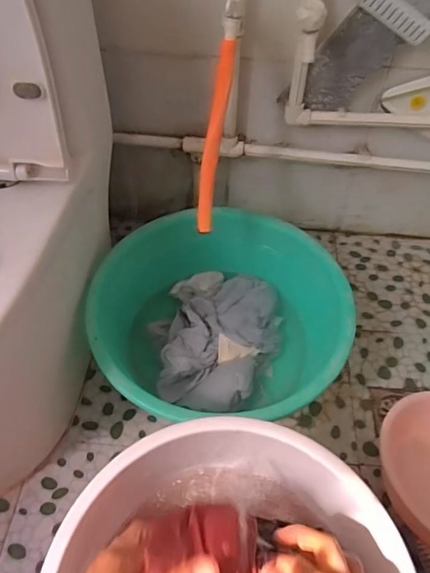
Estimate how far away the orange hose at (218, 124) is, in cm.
78.5
